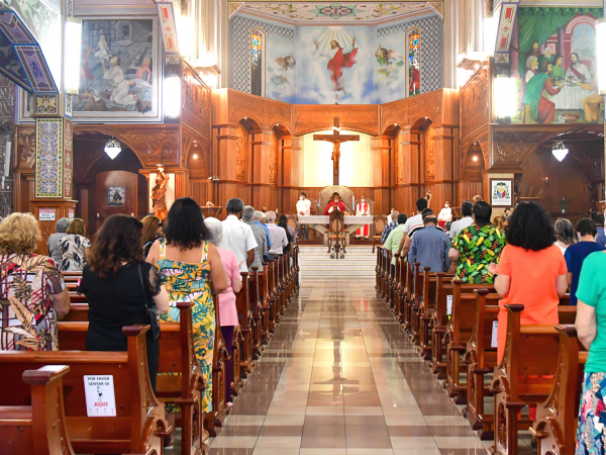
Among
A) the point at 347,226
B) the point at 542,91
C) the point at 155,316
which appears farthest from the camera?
the point at 347,226

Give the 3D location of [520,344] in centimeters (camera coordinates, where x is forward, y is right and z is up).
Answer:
(375, 134, -72)

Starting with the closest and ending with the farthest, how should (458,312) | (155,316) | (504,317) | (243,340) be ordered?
(155,316) → (504,317) → (458,312) → (243,340)

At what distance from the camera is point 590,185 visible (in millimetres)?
20307

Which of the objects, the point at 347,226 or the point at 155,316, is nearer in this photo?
the point at 155,316

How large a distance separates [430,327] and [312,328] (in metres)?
2.29

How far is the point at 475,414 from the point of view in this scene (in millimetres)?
4620

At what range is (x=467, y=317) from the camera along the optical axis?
5.40m

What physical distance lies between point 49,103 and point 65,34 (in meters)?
1.20

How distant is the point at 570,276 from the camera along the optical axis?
452cm

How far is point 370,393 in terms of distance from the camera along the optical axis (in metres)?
5.62

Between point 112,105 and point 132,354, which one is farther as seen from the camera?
point 112,105

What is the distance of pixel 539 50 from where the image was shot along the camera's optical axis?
15323mm

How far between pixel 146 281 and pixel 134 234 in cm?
26

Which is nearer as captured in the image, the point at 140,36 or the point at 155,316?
the point at 155,316

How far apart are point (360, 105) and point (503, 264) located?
19322mm

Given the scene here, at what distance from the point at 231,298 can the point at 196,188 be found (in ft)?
48.4

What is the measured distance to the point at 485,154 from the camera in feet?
52.8

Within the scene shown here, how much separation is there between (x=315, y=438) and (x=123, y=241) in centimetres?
215

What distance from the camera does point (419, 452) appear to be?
4.11 meters

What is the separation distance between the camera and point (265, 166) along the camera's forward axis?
21835mm

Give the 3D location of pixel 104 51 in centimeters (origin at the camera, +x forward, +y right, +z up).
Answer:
(1696, -537, 478)

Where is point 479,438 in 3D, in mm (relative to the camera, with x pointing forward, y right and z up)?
(4406, 1272, -1520)
